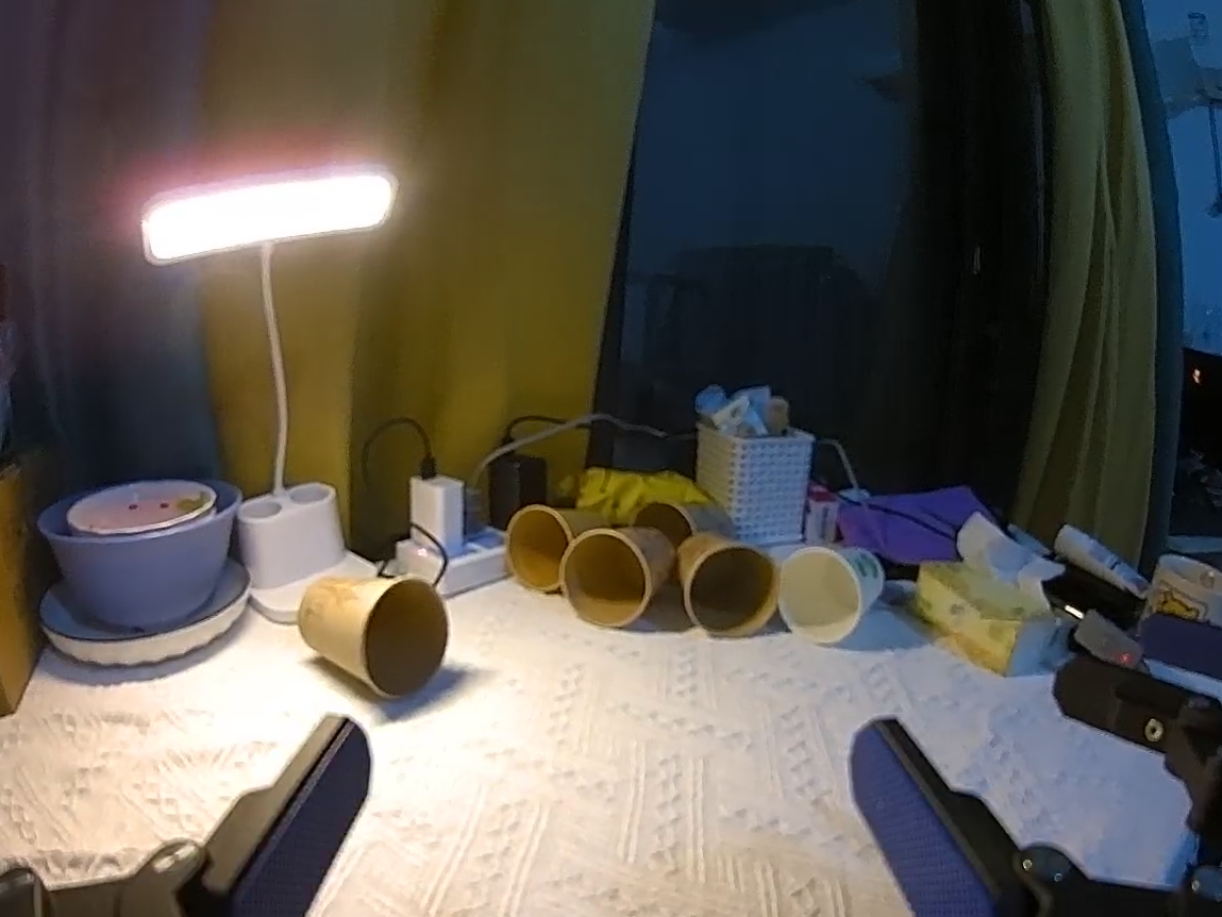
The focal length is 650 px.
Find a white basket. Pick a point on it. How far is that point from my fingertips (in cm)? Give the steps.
Where the fingertips would meet: pixel (606, 724), depth ~ 13.1 cm
White basket: pixel (759, 480), depth ~ 64.6 cm
Forward = object depth - fingertip depth = 64.6 - 13.1 = 51.5 cm
Right of the fingertips ~ 15.5 cm
Down from the fingertips ~ -11.0 cm
Straight-line distance = sqrt(forward**2 + right**2 + down**2) = sqrt(51.5**2 + 15.5**2 + (-11.0)**2) = 54.9 cm
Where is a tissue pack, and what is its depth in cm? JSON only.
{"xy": [995, 623], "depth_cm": 42.7}
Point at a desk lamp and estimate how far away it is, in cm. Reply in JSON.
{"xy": [287, 532], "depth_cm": 47.1}
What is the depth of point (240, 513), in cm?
46.1
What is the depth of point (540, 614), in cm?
50.6
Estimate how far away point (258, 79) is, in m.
0.333
